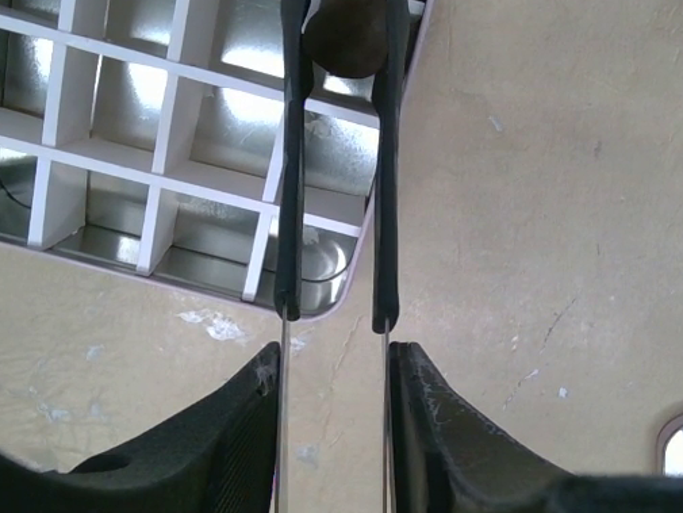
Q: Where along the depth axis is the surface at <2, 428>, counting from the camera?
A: 0.349 metres.
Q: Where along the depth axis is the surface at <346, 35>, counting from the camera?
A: 0.178 metres.
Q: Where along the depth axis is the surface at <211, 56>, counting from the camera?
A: 0.274 metres.
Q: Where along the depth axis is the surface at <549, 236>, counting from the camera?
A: 0.296 metres.
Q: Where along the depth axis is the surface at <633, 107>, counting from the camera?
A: 0.274 metres.
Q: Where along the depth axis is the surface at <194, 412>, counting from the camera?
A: 0.098 metres.
